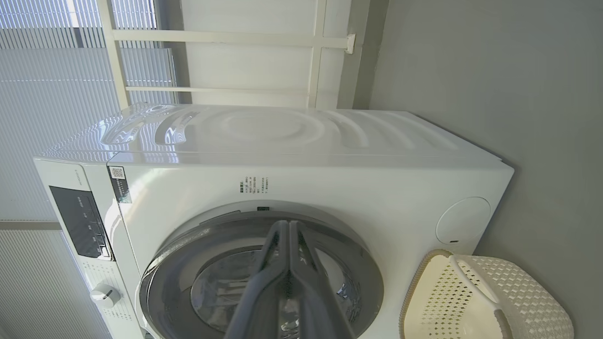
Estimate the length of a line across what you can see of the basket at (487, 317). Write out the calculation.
Actual span ≈ 28.2 cm
Endpoints: (400, 317), (569, 317)
Apparent span = 569 − 400 = 169 px
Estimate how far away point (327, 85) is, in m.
1.170
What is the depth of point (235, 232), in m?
0.419
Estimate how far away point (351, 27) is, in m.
1.097
